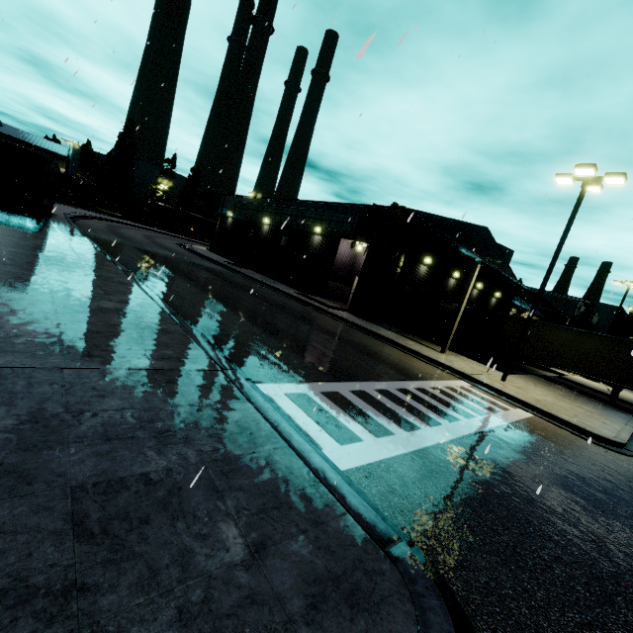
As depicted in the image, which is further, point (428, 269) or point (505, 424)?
point (428, 269)

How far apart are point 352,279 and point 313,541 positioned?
2401 centimetres

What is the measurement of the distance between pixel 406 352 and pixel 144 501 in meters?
14.4

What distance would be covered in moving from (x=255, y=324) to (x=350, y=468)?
312 inches

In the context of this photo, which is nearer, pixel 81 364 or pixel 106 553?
pixel 106 553

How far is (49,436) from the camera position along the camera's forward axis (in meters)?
3.36

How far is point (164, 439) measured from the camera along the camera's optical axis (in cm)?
387

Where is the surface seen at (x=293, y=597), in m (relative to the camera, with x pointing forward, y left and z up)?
(2.53, 0.19, -2.25)

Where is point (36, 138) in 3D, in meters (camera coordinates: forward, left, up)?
(59.16, 52.41, 33.18)

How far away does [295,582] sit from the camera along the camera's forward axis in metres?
2.66

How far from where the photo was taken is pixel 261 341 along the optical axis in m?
10.1

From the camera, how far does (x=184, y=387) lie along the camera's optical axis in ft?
17.3

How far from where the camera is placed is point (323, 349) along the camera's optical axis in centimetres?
1161

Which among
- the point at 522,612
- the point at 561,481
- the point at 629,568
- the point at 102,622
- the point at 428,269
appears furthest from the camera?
the point at 428,269

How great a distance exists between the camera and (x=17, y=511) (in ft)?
8.27

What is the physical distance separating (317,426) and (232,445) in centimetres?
211

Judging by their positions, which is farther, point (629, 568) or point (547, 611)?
point (629, 568)

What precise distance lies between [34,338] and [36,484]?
3.50m

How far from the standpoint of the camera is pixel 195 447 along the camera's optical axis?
12.8ft

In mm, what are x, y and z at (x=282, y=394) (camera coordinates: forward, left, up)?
(6820, 735, -1673)

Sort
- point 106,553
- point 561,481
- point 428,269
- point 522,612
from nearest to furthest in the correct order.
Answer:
point 106,553 < point 522,612 < point 561,481 < point 428,269

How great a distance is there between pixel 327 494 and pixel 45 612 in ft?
8.58

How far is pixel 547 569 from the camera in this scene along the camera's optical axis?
4.12 m
